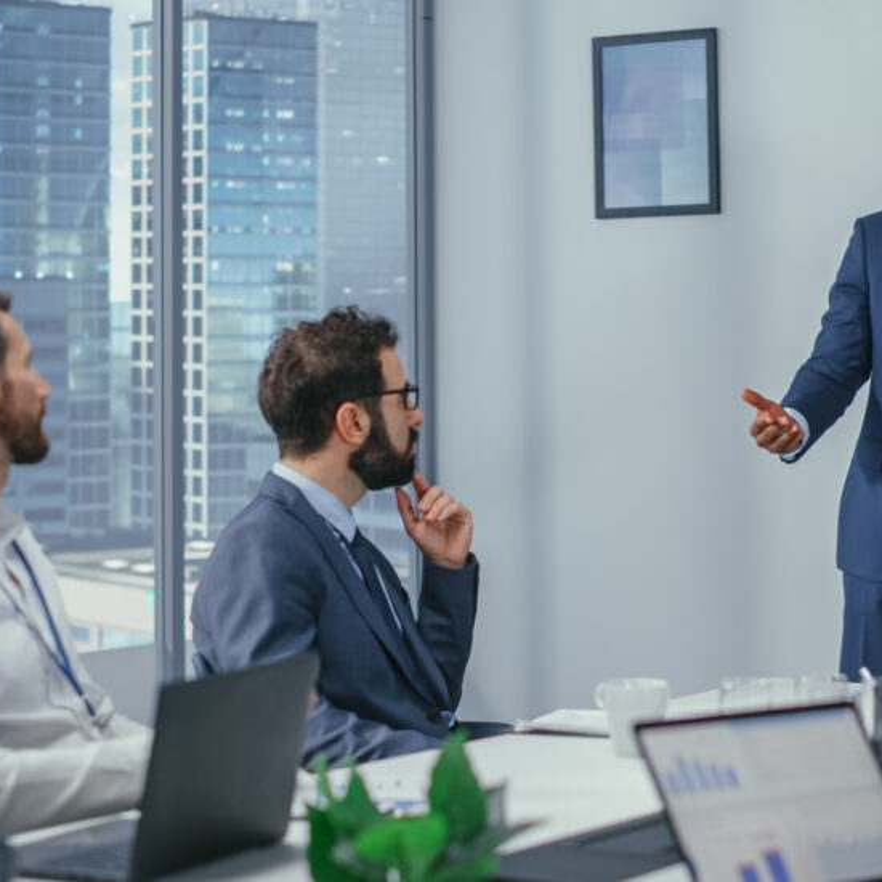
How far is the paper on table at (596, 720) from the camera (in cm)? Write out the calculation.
Opposite edges: (516, 731), (719, 705)
True size ~ 29.4 cm
Apparent size = sqrt((719 - 516)**2 + (731 - 705)**2) = 205 px
Focal length ~ 1920 px
Distance = focal length * true size / apparent size = 1920 * 29.4 / 205 = 275.4 cm
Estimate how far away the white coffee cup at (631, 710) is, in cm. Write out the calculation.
Opposite edges: (632, 677), (632, 757)
True size ~ 10.3 cm
Apparent size = 757 - 677 = 80 px
Distance = focal length * true size / apparent size = 1920 * 10.3 / 80 = 247.2 cm
